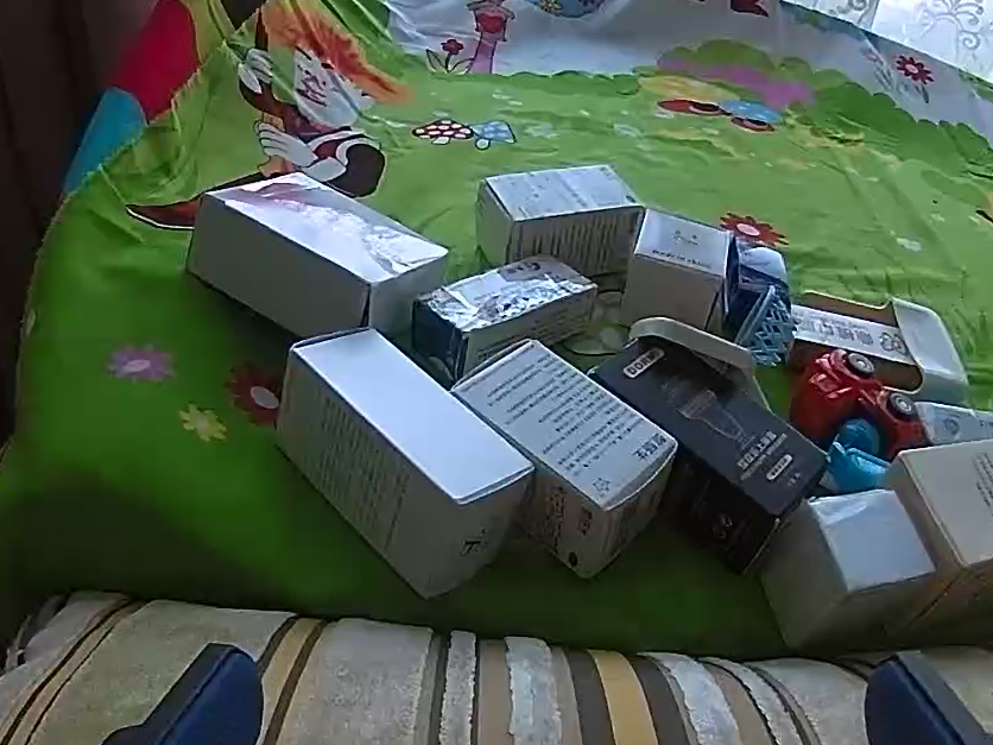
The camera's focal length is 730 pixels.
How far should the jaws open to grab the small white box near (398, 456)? 5.2 cm
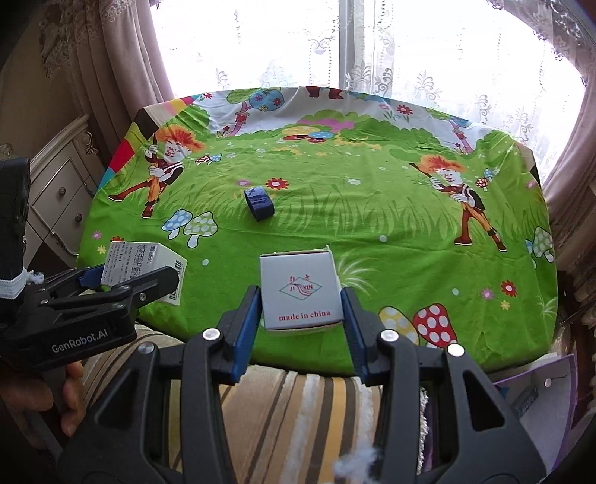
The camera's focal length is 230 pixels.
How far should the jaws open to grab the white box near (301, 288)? 3.9 cm
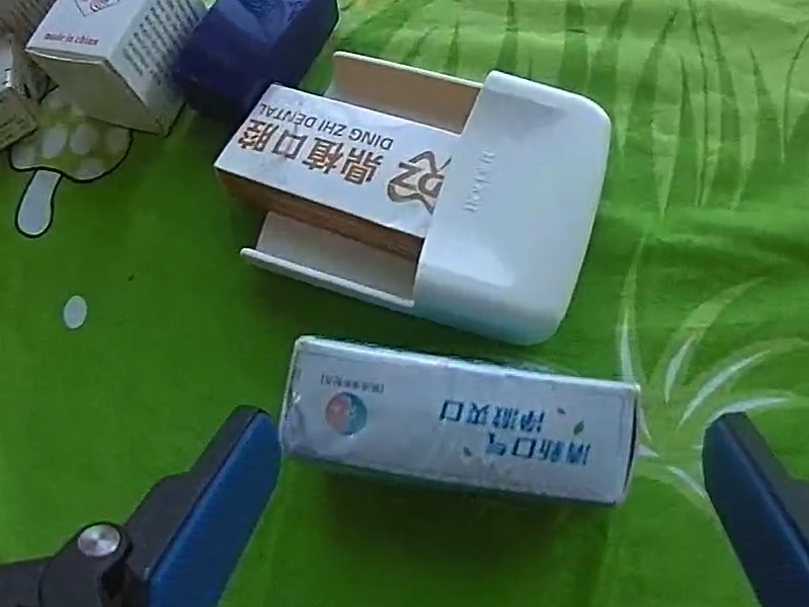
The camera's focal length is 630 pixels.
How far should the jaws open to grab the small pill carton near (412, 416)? 2.5 cm
